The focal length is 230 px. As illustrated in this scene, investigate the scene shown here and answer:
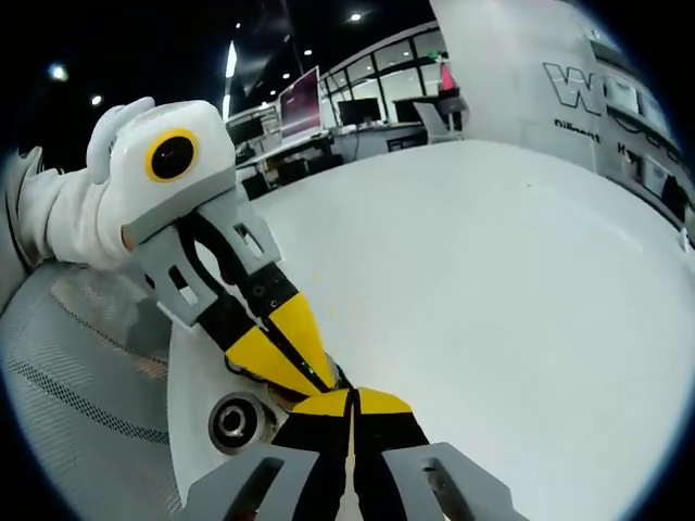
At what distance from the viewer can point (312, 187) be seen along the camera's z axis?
0.476 meters

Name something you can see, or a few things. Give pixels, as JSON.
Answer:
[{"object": "rubber ring", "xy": [218, 427]}]

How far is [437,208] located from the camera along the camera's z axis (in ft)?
0.903

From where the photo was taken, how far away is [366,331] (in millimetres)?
154

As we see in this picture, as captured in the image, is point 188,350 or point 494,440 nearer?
point 494,440

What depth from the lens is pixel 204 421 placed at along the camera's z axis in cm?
11.2

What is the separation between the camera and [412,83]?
227.7cm

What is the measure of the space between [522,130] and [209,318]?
7.475ft

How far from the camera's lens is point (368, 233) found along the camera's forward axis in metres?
0.257

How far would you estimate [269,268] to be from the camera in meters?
0.118

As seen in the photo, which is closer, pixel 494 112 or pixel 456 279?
pixel 456 279

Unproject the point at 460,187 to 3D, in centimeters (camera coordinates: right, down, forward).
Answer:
(18.1, -14.3, 32.5)

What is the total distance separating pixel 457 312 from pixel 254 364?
13.4cm

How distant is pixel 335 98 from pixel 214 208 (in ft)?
15.606

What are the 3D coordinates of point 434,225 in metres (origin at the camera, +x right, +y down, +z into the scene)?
(0.096, -0.056, 0.245)

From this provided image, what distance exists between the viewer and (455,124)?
1785 mm

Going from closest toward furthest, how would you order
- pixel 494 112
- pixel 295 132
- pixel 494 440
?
pixel 494 440 < pixel 295 132 < pixel 494 112

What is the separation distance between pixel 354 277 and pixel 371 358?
83 mm
